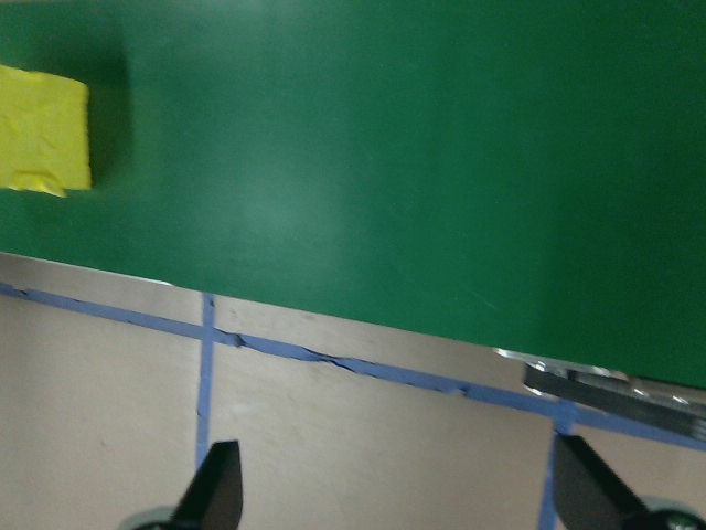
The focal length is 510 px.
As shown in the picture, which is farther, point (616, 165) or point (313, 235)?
point (313, 235)

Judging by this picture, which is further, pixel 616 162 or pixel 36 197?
pixel 36 197

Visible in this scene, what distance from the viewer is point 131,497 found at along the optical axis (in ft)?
1.341

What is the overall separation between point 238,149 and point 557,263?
0.160 m

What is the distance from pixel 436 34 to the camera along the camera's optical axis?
0.218m

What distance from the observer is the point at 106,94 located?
0.279 metres

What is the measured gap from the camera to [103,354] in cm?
40.1

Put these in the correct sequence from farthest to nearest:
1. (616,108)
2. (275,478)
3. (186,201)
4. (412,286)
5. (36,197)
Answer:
(275,478)
(36,197)
(186,201)
(412,286)
(616,108)

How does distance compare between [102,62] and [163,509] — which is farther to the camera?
[163,509]

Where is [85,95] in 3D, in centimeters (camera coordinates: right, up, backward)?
(-14.9, 9.2, -27.9)

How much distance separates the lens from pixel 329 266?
247mm

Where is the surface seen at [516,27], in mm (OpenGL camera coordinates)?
(65, 96, -207)

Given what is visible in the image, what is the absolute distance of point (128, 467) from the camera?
406mm

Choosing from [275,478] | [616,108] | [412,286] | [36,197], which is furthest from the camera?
[275,478]

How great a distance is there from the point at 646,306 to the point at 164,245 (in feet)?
0.766

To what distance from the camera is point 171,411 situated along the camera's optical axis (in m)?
0.386

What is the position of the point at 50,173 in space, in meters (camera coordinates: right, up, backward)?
(-0.161, 0.047, -0.267)

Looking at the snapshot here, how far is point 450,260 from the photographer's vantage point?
0.227m

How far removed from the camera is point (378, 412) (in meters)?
0.330

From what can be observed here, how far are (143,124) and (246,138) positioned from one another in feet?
0.208

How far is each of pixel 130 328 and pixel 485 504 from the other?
11.07 inches

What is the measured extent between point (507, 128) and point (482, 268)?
0.197ft

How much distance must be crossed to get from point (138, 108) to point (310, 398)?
0.678 ft
